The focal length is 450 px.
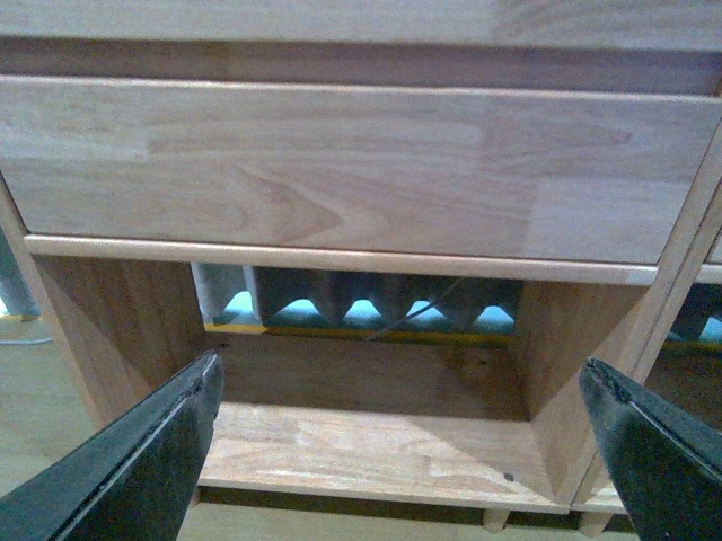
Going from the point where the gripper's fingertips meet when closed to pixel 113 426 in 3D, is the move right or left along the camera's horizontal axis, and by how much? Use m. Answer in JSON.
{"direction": "left", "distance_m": 0.050}

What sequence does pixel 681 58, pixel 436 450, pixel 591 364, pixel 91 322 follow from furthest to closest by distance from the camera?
1. pixel 436 450
2. pixel 91 322
3. pixel 681 58
4. pixel 591 364

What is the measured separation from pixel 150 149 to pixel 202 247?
0.09 meters

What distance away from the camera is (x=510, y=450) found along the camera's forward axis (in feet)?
2.14

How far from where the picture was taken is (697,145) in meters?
0.32

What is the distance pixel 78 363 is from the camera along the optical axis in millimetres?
481

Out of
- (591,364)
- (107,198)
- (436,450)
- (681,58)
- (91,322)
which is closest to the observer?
(591,364)

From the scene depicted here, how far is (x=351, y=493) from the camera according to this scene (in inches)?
23.55

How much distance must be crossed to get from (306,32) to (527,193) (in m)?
0.20

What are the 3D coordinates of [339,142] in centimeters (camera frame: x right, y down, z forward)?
(-1.6, -10.1, 33.9)

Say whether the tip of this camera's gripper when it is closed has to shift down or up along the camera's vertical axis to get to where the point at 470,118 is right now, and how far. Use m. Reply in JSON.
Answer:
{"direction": "up", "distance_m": 0.135}

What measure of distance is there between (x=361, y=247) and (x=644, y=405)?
319 millimetres

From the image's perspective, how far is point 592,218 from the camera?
36.1cm

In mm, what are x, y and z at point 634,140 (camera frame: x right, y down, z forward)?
(199, -99, 324)

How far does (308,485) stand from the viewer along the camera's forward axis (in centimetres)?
60.5

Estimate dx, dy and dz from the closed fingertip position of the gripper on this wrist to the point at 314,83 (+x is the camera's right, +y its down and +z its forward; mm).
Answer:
(-42, -158, 215)

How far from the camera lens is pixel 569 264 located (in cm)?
38.9

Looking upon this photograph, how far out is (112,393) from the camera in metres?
0.54

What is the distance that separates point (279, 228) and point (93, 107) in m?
0.17

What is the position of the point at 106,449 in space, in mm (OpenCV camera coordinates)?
(-39, 27, 69)

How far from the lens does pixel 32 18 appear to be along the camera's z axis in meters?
0.31

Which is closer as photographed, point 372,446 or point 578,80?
point 578,80

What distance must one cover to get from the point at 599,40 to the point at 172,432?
0.34 metres

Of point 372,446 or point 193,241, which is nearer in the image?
point 193,241

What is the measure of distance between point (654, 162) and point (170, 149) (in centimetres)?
36.9

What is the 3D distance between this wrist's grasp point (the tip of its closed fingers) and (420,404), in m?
0.66

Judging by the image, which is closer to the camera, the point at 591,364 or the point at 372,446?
the point at 591,364
